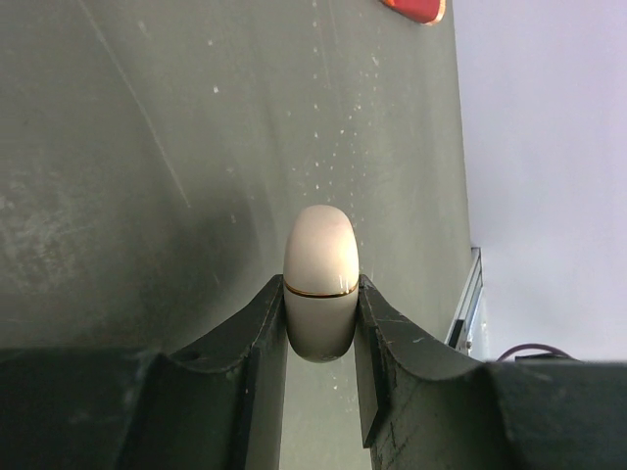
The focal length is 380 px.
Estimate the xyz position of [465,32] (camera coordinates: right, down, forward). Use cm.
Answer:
(21.9, -30.2, 56.3)

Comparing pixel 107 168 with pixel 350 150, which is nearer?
pixel 107 168

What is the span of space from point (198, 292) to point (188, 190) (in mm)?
35

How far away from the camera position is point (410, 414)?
0.051m

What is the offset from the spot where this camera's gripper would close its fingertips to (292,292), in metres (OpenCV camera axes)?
(-0.008, -0.003, -0.041)

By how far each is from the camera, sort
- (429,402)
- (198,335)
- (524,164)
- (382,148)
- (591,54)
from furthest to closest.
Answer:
1. (524,164)
2. (591,54)
3. (382,148)
4. (198,335)
5. (429,402)

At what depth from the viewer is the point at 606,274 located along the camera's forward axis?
0.609 meters

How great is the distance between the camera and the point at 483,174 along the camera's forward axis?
0.629 meters

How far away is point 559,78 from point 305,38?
19.73 inches

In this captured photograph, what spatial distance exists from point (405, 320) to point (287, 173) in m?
0.102

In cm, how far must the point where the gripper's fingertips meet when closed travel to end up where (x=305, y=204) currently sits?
5.5

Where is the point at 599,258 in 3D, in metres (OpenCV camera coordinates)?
(0.448, 0.037, 0.605)

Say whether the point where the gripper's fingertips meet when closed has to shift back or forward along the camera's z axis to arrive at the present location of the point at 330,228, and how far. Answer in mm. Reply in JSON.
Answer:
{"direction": "back", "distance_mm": 34}

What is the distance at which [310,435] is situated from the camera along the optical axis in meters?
0.196

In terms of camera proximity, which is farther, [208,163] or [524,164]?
[524,164]

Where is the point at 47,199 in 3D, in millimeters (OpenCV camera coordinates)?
(-66, -9, 92)

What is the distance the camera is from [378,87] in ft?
0.911

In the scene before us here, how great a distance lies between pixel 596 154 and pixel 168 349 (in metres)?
0.639

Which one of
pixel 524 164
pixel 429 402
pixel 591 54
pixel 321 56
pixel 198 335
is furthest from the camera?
pixel 524 164

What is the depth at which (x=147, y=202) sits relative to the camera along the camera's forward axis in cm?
11.5

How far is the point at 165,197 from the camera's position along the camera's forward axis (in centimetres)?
12.1

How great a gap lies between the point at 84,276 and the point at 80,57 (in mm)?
57

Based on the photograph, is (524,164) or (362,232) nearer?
(362,232)

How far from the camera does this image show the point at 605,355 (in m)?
0.660

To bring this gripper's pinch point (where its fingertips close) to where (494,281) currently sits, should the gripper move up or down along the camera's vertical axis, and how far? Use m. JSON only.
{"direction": "down", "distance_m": 0.065}

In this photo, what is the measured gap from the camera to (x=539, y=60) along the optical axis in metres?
0.536

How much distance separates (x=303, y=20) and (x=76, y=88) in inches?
5.06
